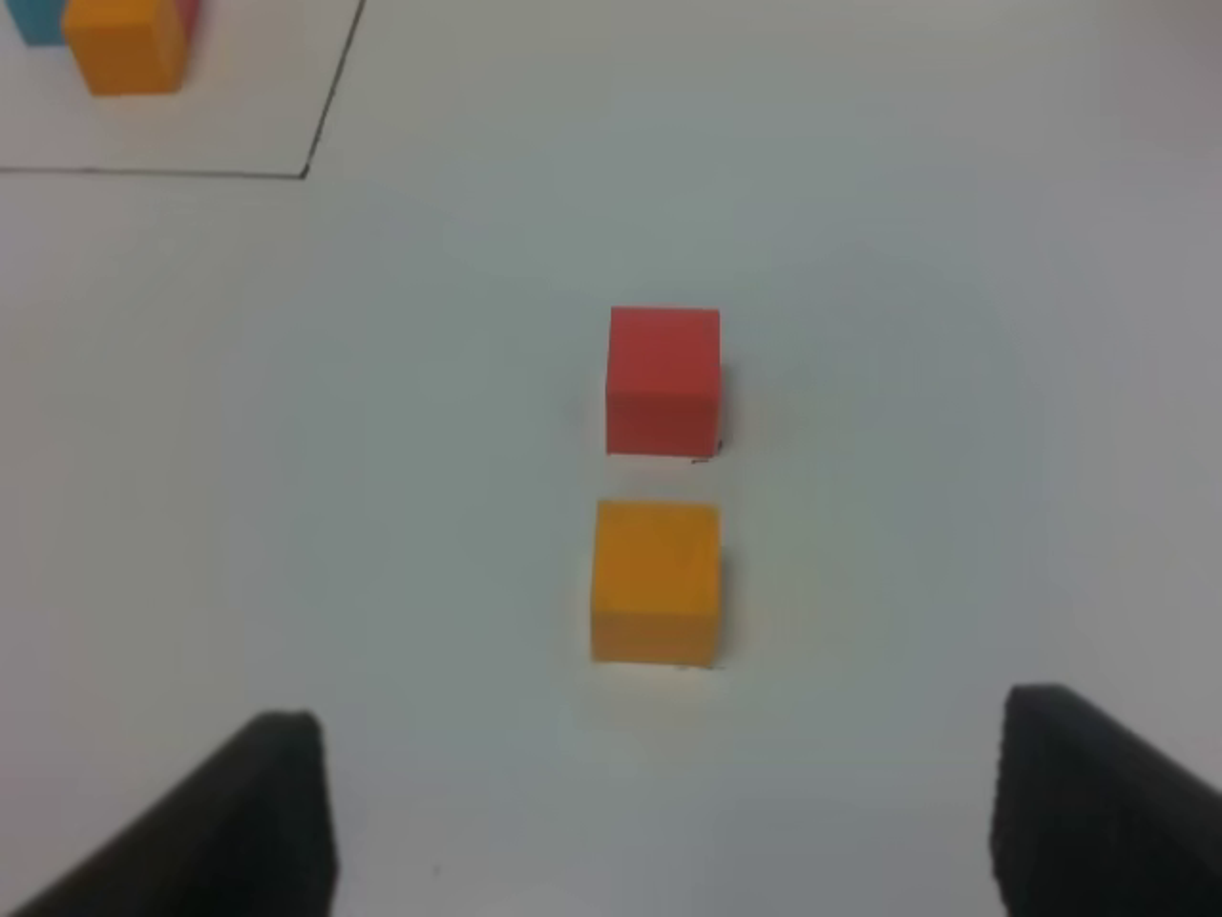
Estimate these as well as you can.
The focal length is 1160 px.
The red block at pixel 663,358 less wide than 4 inches? Yes
Does the orange block at pixel 655,597 fit in 0.6 inches of space side to side? No
